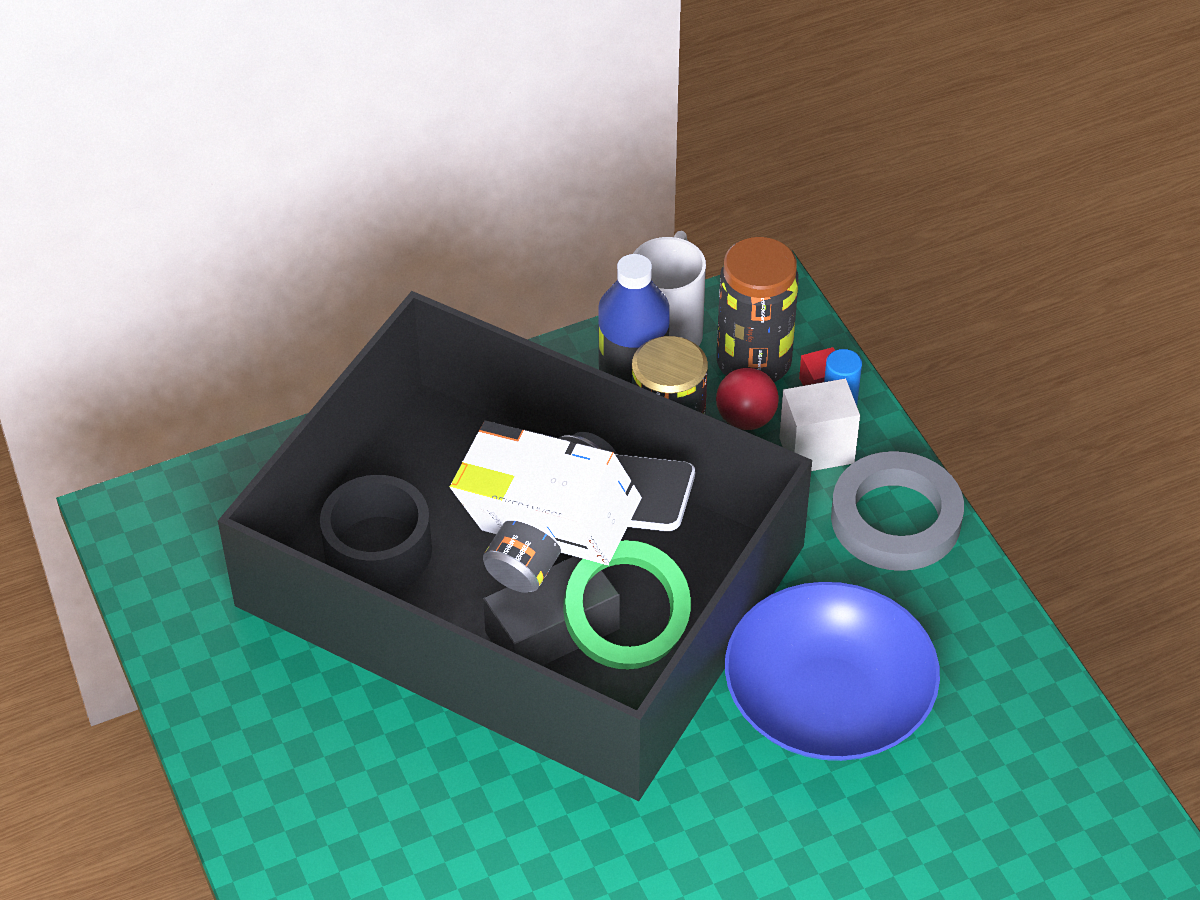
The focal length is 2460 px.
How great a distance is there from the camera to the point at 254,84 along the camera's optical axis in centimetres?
233.5

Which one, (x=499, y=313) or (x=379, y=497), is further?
(x=499, y=313)

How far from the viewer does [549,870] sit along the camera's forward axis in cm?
196.3

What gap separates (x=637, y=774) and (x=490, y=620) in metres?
0.20

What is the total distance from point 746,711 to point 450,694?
24.5 centimetres

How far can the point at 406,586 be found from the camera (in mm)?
2139

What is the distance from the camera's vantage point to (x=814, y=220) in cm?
349.0

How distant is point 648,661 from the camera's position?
2.03 m

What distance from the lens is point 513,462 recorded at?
6.629 feet

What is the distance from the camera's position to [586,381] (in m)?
2.15

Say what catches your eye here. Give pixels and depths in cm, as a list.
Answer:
- block [820,423]: 217.4 cm

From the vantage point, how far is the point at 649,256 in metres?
2.29

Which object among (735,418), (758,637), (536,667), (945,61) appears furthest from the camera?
(945,61)

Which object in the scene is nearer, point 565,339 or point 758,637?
point 758,637

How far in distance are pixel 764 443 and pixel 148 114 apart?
0.68m

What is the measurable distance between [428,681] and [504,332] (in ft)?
1.07

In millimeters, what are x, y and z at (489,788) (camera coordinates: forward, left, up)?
(2012, 90, -277)

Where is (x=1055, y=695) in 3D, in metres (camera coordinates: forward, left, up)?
(2.068, -0.383, -0.206)
